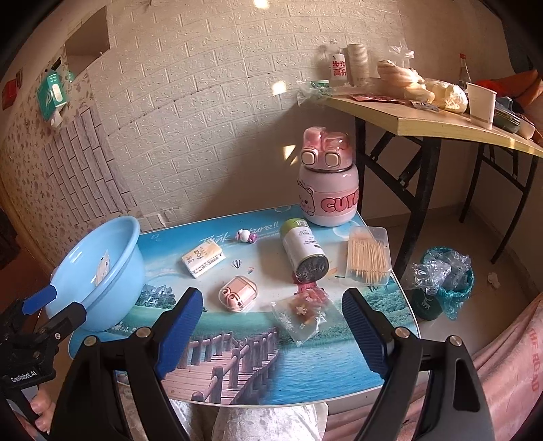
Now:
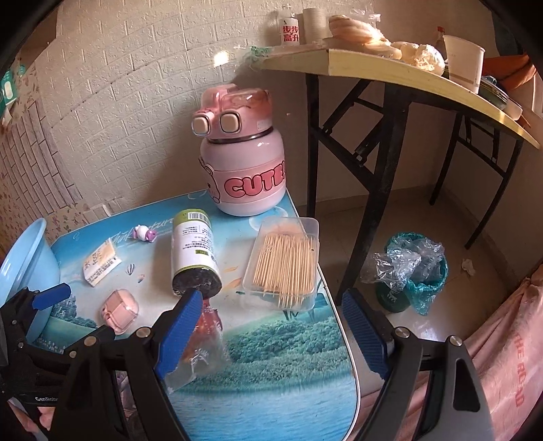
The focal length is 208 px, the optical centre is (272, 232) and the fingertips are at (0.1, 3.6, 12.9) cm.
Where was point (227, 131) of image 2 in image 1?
[329, 165]
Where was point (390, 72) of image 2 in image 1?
[433, 130]
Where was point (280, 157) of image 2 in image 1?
[357, 185]
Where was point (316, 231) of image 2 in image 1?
[385, 237]
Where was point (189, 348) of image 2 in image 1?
[309, 313]
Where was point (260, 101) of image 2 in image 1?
[346, 144]
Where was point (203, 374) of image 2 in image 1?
[322, 329]
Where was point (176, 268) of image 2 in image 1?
[300, 257]
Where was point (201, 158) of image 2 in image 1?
[300, 181]
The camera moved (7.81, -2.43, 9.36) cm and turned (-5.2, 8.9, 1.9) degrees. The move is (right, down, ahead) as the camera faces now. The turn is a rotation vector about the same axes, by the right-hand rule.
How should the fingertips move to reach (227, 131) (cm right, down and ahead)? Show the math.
Same point in image 1: (329, 165)
Lens distortion: too large to triangulate
Depth ≈ 18.0 cm
Right of the camera ≈ -4.3 cm
Down from the camera ≈ -9.8 cm
Offset = (right, down, depth) - fingertips = (-4.3, -9.8, 18.0) - (0.1, 3.6, 12.9) = (-4.4, -13.4, 5.1) cm
Would the fingertips close on that exact spot? no
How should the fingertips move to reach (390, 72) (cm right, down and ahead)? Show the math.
Same point in image 1: (433, 130)
Lens distortion: too large to triangulate
Depth ≈ 12.0 cm
Right of the camera ≈ 10.6 cm
Down from the camera ≈ -14.3 cm
Offset = (right, down, depth) - fingertips = (10.6, -14.3, 12.0) - (0.1, 3.6, 12.9) = (10.5, -17.9, -0.9) cm
Would the fingertips close on that exact spot? no
